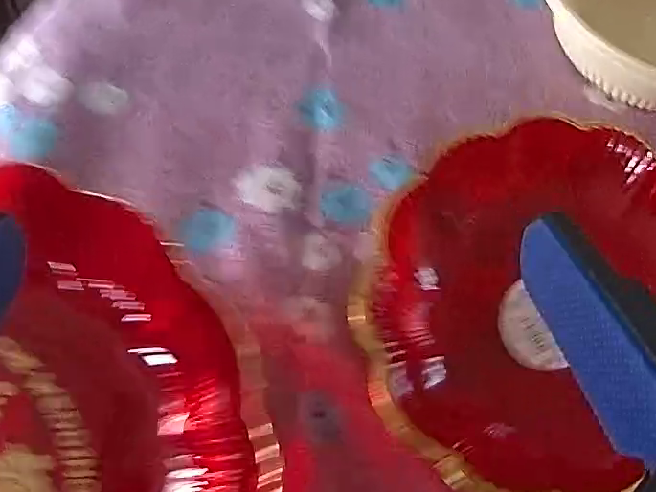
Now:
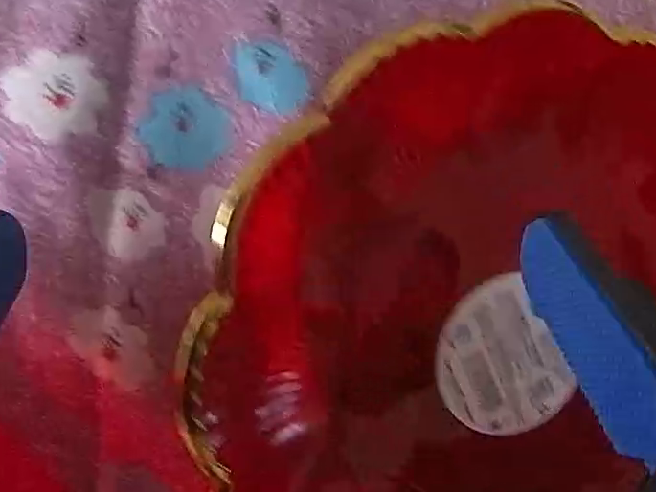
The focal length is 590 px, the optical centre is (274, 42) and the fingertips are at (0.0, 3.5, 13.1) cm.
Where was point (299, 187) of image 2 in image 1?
[411, 219]
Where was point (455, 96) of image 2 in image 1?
[493, 172]
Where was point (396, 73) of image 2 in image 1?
[455, 159]
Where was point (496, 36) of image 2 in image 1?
[512, 134]
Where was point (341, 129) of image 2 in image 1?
[427, 192]
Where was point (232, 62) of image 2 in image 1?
[372, 169]
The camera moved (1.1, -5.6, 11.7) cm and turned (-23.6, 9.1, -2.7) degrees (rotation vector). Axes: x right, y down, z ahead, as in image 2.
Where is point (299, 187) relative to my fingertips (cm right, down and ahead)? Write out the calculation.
Match in image 1: (411, 219)
Lens distortion: too large to triangulate
Depth by eye ≈ 12.3 cm
Right of the camera = (x − centre x) × depth / focal length = (299 − 274) × 12.3 / 590 = 0.5 cm
Down from the camera = (y − centre y) × depth / focal length = (187 − 42) × 12.3 / 590 = 3.0 cm
From the fingertips = (right, down, depth) − fingertips = (0.5, 3.0, 12.3) − (0.0, 3.5, 13.1) = (0.5, -0.5, -0.8) cm
Between the fingers? yes
